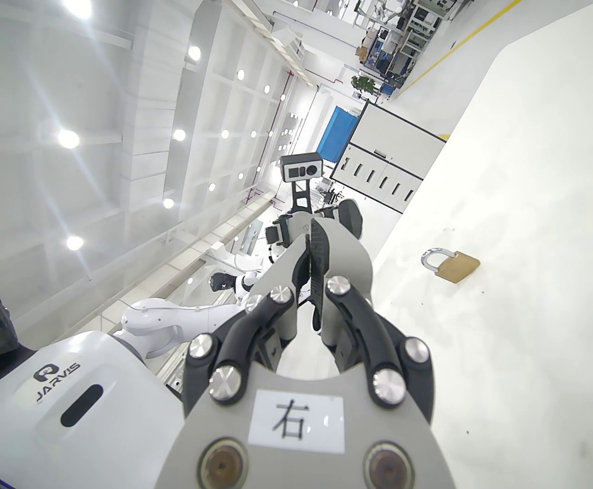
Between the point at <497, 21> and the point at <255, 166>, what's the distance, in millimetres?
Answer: ~5649 mm
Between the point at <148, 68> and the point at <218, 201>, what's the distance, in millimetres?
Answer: ~3269 mm
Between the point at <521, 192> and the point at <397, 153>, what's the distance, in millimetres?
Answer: ~1994 mm
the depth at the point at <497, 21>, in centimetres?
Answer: ~206.9 cm
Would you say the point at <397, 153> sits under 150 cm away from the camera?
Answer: no
